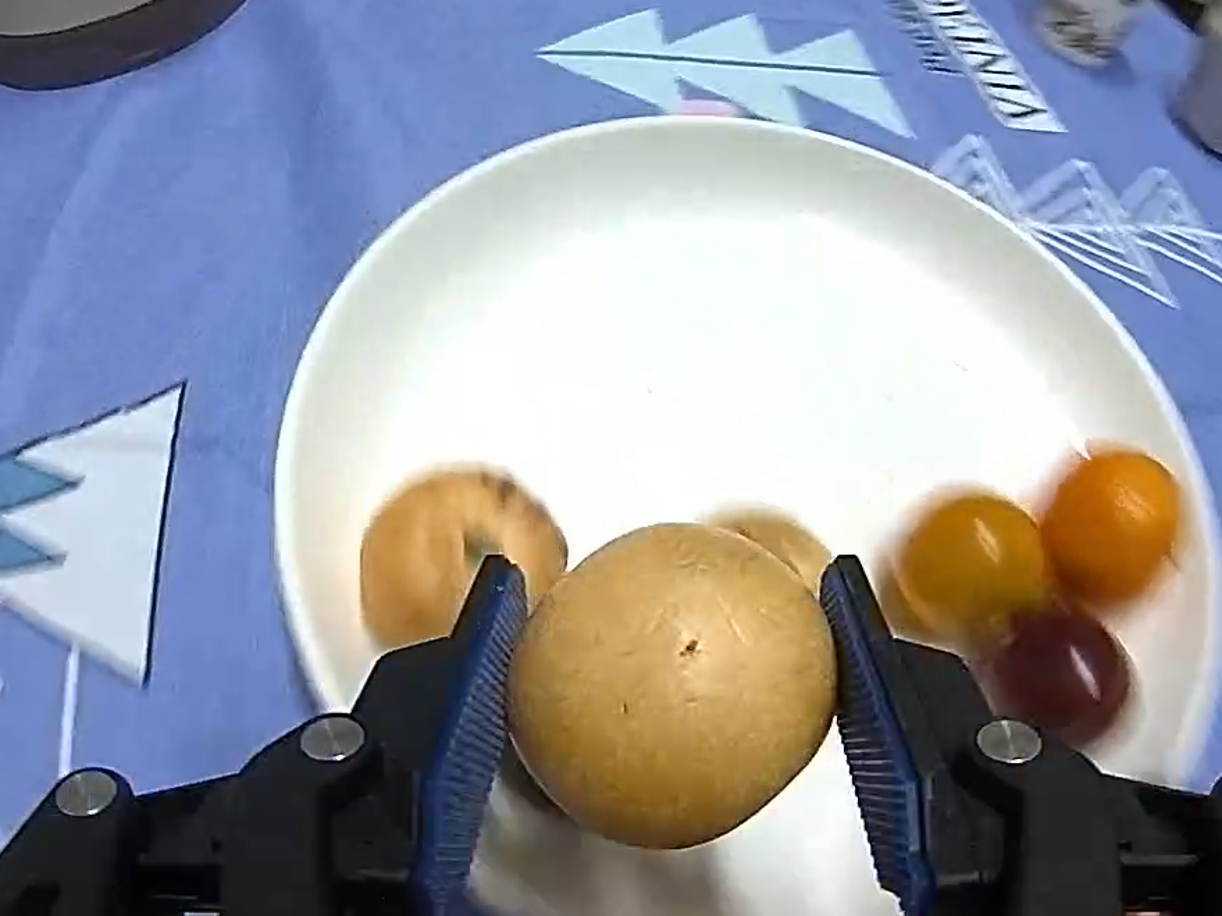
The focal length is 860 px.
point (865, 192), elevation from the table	3 cm.
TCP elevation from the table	8 cm.
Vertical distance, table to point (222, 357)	0 cm.
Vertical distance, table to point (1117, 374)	3 cm.
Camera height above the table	21 cm.
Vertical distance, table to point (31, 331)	0 cm.
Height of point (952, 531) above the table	4 cm.
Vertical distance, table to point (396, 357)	2 cm.
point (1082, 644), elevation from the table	5 cm.
